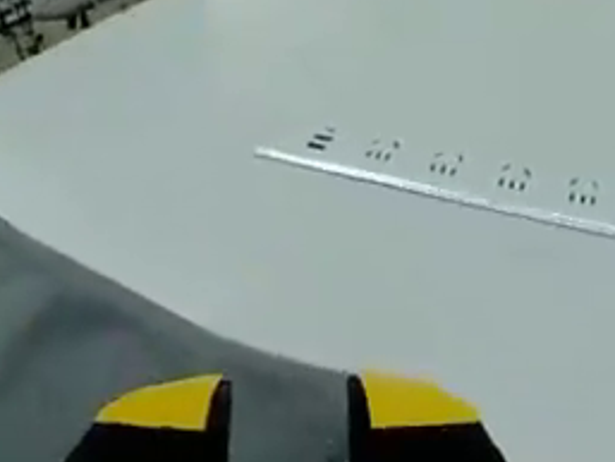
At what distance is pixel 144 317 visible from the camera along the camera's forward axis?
23.0 cm

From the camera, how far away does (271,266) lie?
24.9 centimetres

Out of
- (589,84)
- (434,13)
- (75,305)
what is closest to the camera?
(75,305)

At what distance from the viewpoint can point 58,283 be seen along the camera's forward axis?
0.252 metres

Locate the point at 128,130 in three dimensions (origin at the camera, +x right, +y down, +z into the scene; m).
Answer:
(-0.143, -0.078, 0.379)

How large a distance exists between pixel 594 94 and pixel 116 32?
0.578m

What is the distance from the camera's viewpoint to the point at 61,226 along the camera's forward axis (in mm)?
292

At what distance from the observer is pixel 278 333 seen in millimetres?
217

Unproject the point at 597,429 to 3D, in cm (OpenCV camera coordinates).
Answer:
(10.8, 7.8, 15.7)

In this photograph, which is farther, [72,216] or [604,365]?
[72,216]

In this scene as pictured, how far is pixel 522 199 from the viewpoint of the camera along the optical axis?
0.259 metres

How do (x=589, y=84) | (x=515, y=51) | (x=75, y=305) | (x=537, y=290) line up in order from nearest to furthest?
(x=537, y=290) → (x=75, y=305) → (x=589, y=84) → (x=515, y=51)

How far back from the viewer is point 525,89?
1.140 ft

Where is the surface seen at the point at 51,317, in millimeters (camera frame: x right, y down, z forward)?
(-129, 48, 234)

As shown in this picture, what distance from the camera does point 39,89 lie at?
0.487 meters

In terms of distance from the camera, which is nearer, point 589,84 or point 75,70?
point 589,84

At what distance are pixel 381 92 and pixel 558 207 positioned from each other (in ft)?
0.571

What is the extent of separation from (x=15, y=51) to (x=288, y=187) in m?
3.035

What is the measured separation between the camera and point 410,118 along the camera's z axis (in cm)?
33.7

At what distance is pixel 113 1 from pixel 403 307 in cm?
333.0

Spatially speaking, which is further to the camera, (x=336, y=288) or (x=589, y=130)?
(x=589, y=130)

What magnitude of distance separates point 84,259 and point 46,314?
4.3cm

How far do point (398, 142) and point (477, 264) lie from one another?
11.5 cm
